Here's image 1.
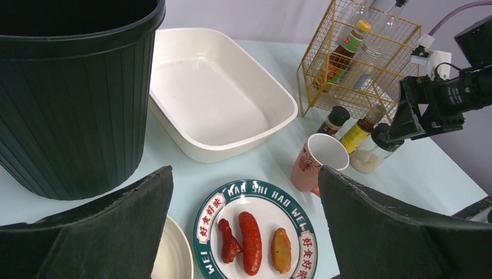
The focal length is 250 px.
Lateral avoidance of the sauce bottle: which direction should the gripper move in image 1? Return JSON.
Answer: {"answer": "left"}
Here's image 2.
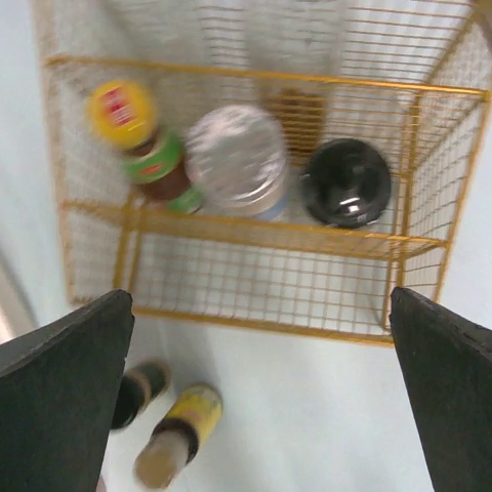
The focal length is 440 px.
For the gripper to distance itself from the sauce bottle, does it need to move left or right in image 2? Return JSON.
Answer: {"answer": "right"}
